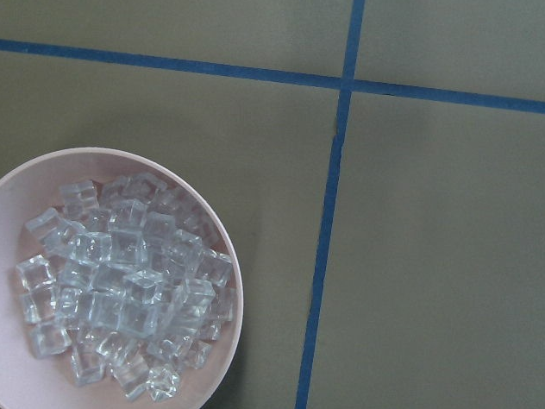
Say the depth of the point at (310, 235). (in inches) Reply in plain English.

Measured from the camera, the point at (310, 235) is 13.8 in away.

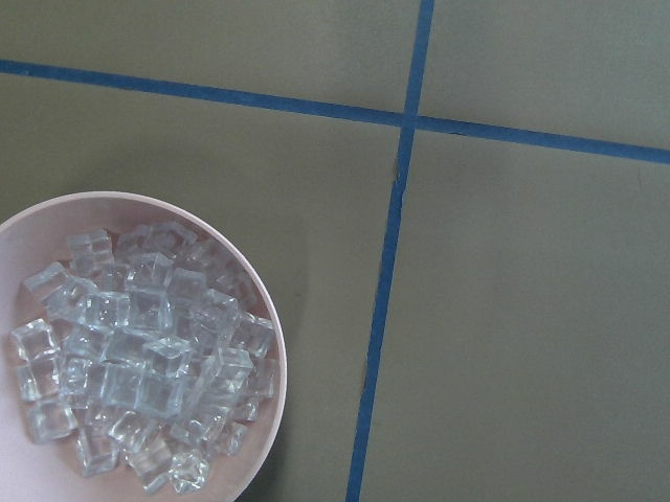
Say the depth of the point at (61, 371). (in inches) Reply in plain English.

Measured from the camera, the point at (61, 371) is 12.6 in away.

